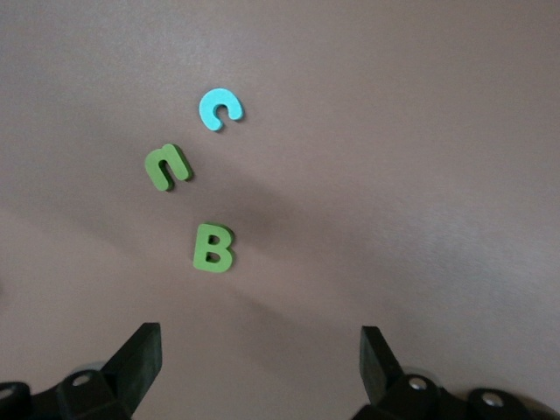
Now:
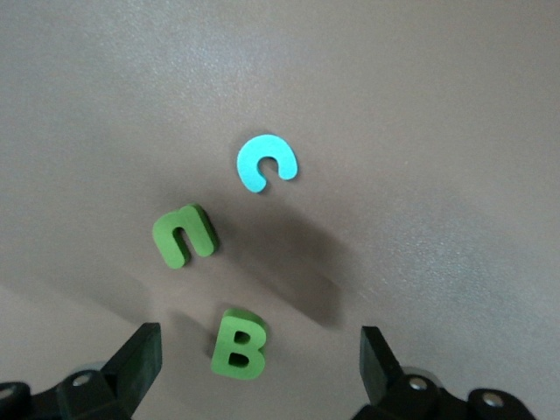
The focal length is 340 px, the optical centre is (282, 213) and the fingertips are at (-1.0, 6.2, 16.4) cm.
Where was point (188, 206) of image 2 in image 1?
[168, 144]
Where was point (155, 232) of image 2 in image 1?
[146, 164]
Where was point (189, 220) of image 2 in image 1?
[170, 154]
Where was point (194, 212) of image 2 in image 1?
[173, 148]
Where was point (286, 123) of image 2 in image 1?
[233, 81]
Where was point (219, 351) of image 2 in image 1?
[198, 251]
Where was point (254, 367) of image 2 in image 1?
[224, 261]
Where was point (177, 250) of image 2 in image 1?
[162, 177]
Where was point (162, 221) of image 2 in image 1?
[151, 156]
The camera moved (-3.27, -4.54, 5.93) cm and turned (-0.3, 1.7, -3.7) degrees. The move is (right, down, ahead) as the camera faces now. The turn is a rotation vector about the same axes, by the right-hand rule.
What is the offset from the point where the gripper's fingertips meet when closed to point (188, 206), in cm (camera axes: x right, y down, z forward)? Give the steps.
Match in image 1: (168, 144)
Lens distortion: small
Corrected for the turn = (168, 144) rotated by (0.3, -1.7, 3.7) degrees = (161, 134)
Parallax in y = 134 - 206 = -72 px
Pixels from centre = 134 - 213 = -79 px
Depth = (focal length · move down - pixels from centre · move ahead) / parallax = (340 · (-4.54) - (-79) · 5.93) / (-72) = (-1543.6 - (-468.47)) / (-72) = -1075.13 / (-72) = 14.9 cm
Right of the camera = (x - centre x) · depth / focal length = (188 - 282) · 14.9 / 340 = -4.1 cm
Down from the camera = (y - centre y) · depth / focal length = (206 - 213) · 14.9 / 340 = -0.3 cm
Offset = (right, down, depth) - fingertips = (-4.1, -0.3, 14.9) - (-1.0, 6.2, 16.4) = (-3.1, -6.5, -1.5) cm
Between the fingers? no
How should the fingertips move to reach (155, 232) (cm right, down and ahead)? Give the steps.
Match in image 1: (146, 164)
Lens distortion: small
Corrected for the turn = (146, 164) rotated by (0.3, -1.7, 3.7) degrees = (138, 152)
Parallax in y = 152 - 232 = -80 px
Pixels from centre = 152 - 213 = -61 px
Depth = (focal length · move down - pixels from centre · move ahead) / parallax = (340 · (-4.54) - (-61) · 5.93) / (-80) = (-1543.6 - (-361.73)) / (-80) = -1181.87 / (-80) = 14.8 cm
Right of the camera = (x - centre x) · depth / focal length = (155 - 282) · 14.8 / 340 = -5.5 cm
Down from the camera = (y - centre y) · depth / focal length = (232 - 213) · 14.8 / 340 = 0.8 cm
Offset = (right, down, depth) - fingertips = (-5.5, 0.8, 14.8) - (-1.0, 6.2, 16.4) = (-4.5, -5.4, -1.6) cm
Between the fingers? no
